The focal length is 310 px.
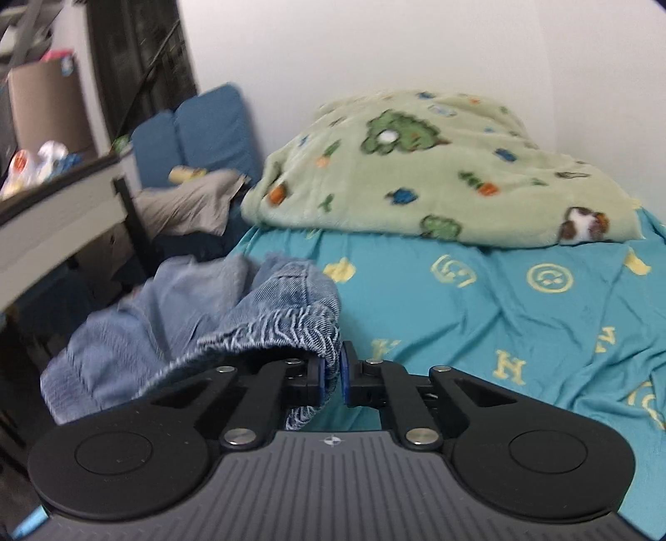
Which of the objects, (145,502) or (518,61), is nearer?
(145,502)

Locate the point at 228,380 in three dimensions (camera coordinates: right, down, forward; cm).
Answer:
(-3.0, 3.0, 8.0)

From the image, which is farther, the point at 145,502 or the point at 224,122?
the point at 224,122

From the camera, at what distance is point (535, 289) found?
369 mm

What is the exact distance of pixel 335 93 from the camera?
3.440ft

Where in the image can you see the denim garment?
[233,308]

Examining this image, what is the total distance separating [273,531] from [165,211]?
1.067 meters

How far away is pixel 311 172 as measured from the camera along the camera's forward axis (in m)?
0.681

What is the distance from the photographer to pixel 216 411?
0.221 feet

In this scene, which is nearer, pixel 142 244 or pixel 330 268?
pixel 330 268

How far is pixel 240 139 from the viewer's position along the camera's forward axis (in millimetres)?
1147

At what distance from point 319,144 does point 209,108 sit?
73.4cm

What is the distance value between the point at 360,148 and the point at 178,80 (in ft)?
4.107

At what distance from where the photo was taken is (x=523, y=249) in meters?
0.451

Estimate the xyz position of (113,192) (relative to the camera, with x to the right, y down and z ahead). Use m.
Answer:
(-0.585, -0.210, 0.650)

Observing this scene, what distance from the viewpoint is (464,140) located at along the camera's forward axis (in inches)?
23.78

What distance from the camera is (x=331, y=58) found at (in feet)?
3.209
